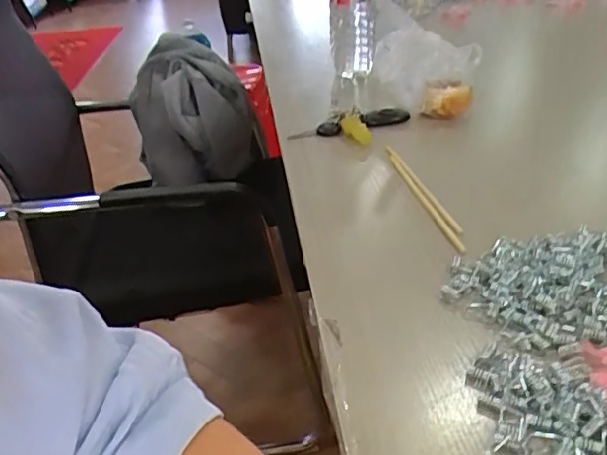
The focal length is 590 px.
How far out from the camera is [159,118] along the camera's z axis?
3.895 feet

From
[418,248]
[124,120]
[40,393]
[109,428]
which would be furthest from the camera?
[124,120]

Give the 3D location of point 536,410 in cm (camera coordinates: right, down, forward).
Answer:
(13.1, 10.3, 33.4)

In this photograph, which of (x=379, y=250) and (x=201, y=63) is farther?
(x=201, y=63)

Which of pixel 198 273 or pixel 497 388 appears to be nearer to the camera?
pixel 497 388

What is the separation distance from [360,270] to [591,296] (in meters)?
0.248

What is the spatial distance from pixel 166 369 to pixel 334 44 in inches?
26.50

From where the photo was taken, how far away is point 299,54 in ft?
3.492

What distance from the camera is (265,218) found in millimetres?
924

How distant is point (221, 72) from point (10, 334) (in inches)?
39.06

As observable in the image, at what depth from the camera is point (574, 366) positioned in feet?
1.155

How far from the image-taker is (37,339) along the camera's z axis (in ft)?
0.799

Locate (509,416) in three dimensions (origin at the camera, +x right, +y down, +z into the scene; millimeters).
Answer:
(116, 106, 331)

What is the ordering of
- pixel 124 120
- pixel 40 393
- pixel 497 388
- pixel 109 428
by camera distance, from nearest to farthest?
pixel 40 393 → pixel 109 428 → pixel 497 388 → pixel 124 120

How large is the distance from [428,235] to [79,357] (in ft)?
1.188

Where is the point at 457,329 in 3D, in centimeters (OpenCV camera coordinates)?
(11.0, 7.3, 42.2)

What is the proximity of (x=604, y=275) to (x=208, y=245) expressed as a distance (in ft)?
2.459

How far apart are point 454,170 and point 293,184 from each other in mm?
196

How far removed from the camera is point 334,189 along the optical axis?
0.595 meters

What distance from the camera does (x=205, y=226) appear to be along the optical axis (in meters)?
1.035

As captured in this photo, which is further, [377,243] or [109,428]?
[377,243]

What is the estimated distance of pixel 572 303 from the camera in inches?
15.81

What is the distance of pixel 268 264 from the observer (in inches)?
39.95
